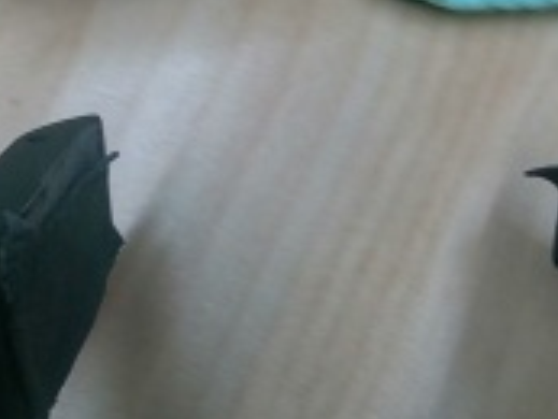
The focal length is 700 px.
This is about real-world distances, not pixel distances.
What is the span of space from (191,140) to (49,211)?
0.041m

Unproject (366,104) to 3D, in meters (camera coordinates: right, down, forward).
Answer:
(0.014, -0.017, 0.115)

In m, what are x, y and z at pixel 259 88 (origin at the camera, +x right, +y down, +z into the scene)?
(-0.003, -0.020, 0.116)

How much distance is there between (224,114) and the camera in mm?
114

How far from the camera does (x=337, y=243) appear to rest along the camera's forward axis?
4.14 inches

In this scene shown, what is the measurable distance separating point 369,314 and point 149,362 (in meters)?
0.032

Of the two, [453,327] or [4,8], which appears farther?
[4,8]

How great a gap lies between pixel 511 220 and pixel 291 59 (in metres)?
0.045

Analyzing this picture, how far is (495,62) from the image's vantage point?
0.117 metres

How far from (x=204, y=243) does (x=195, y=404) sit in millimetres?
23

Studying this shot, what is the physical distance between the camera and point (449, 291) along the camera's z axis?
0.334 ft

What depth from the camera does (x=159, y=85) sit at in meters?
0.117

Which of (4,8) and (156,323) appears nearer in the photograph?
(156,323)

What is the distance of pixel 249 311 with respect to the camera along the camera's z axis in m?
0.101

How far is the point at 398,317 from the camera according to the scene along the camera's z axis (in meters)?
0.101

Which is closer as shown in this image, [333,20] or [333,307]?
[333,307]

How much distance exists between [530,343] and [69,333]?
0.062 metres

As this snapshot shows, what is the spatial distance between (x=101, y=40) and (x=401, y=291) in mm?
67

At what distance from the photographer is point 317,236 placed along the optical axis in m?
0.106

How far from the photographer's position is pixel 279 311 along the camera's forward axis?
0.332 feet

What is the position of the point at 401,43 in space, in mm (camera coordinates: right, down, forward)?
(21, -29, 119)
